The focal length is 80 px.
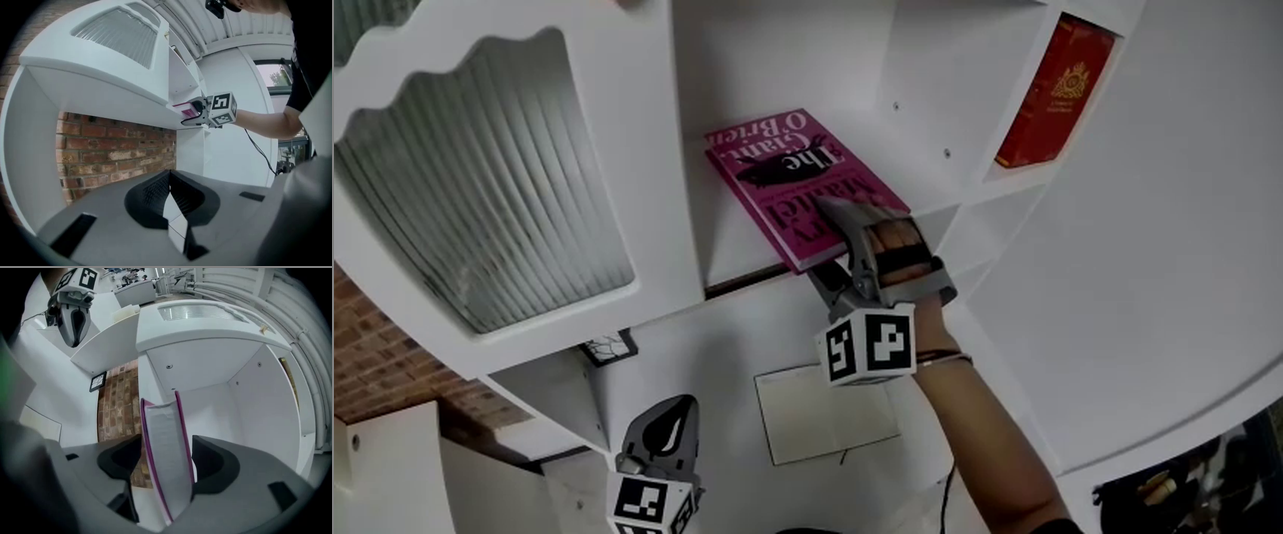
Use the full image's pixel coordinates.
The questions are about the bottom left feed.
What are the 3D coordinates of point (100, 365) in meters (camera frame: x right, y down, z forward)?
(-0.436, -0.215, 0.410)

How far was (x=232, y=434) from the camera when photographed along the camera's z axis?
253mm

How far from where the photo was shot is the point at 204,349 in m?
0.13

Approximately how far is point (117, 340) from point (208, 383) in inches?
18.74

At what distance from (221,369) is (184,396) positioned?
0.18m

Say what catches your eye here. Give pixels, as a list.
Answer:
- book (168, 460)

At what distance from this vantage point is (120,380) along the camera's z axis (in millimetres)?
507

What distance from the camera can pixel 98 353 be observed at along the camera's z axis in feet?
1.07

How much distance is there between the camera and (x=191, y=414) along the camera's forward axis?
1.011 feet

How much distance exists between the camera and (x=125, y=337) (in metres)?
0.30

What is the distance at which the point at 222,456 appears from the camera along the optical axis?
0.122ft

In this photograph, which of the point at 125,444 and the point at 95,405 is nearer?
the point at 125,444

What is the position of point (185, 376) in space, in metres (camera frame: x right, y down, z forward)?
(0.057, -0.063, 0.223)

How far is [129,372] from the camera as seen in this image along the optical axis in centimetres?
51.5

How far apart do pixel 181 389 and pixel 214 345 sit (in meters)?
0.21

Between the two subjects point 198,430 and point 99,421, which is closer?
point 198,430

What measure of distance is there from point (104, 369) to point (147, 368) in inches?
21.58
